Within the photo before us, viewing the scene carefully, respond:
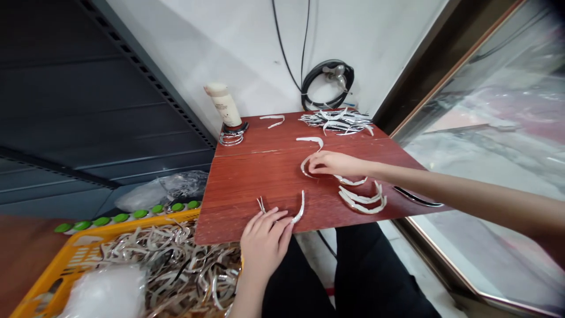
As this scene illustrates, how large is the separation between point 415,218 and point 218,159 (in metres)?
1.00

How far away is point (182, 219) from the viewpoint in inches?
22.52

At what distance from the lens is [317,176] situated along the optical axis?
1.204ft

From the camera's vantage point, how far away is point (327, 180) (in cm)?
35.8

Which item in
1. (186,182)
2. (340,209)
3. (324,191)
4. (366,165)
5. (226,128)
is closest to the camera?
(366,165)

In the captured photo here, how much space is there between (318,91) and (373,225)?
0.67m

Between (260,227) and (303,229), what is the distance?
0.285 feet

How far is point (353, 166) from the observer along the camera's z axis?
272 millimetres

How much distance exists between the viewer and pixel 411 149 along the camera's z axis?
3.699ft

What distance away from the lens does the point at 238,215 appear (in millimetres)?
294

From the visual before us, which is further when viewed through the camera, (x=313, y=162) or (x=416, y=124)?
(x=416, y=124)

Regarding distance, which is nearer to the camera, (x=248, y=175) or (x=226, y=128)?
(x=248, y=175)

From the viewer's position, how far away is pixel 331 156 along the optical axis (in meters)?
0.30

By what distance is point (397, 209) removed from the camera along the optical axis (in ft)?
1.00

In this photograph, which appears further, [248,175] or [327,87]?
[327,87]

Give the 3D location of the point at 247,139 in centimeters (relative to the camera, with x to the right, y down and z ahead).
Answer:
(-12.9, -9.5, 49.3)

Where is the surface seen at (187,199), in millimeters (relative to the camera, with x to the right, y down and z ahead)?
(-504, 279, 731)

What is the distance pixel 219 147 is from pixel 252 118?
22.6 centimetres

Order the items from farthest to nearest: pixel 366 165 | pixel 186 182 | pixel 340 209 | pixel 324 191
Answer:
pixel 186 182, pixel 324 191, pixel 340 209, pixel 366 165

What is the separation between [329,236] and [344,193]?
0.60 metres

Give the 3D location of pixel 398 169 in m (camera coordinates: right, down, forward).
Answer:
(0.198, 0.022, 0.242)

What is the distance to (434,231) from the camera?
2.261 feet

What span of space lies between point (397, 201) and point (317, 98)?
55.6cm
